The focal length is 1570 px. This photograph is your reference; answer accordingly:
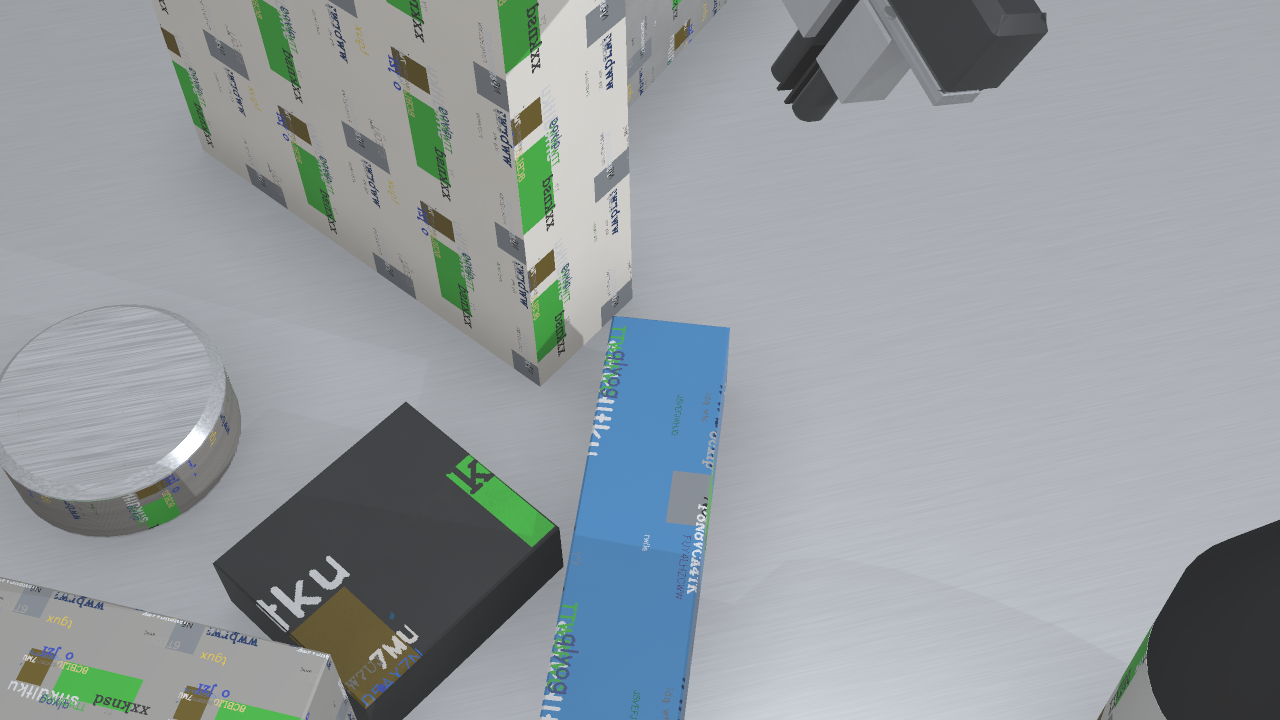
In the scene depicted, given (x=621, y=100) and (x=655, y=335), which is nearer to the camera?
(x=621, y=100)

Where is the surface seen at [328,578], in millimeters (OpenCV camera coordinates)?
(-104, 73, 527)

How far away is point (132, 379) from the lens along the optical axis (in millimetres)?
568

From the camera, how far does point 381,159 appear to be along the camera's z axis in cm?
56.6

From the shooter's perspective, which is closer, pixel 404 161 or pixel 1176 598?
pixel 1176 598

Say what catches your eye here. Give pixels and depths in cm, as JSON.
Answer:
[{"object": "box", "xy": [393, 563], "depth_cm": 53.0}]

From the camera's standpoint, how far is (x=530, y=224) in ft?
1.742

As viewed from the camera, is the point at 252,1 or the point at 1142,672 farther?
the point at 252,1

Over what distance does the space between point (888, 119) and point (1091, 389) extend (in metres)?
0.156

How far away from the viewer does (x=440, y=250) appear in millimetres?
584

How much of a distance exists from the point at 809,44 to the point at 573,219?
10.3cm

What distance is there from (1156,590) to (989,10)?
21.6 centimetres

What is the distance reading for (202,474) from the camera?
1.858ft

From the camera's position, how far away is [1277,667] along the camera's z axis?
36.6 centimetres

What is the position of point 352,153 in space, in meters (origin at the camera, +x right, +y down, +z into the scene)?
(-0.106, -0.076, 0.579)

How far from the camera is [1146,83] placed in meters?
0.697

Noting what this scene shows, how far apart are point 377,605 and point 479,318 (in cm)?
12.9

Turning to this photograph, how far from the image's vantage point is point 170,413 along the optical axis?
0.560 metres
